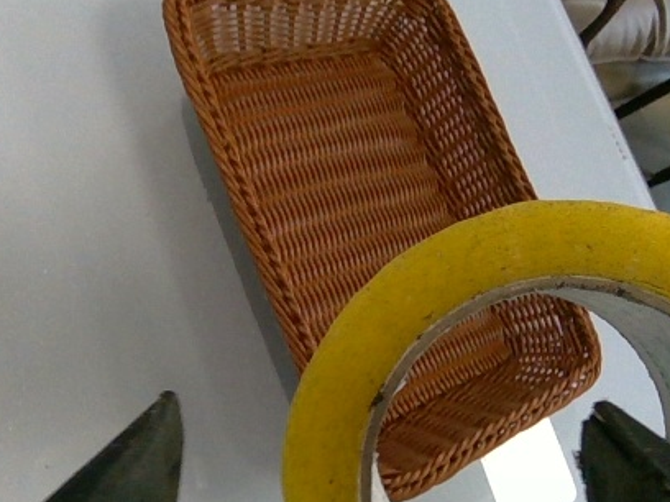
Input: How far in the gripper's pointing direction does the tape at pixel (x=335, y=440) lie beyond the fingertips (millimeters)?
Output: 8
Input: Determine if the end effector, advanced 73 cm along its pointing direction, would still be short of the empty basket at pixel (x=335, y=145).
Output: No.
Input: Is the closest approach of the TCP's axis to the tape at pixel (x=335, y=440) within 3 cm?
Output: Yes.
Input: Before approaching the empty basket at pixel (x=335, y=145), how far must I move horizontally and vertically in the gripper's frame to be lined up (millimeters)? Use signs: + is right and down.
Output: (5, 83)
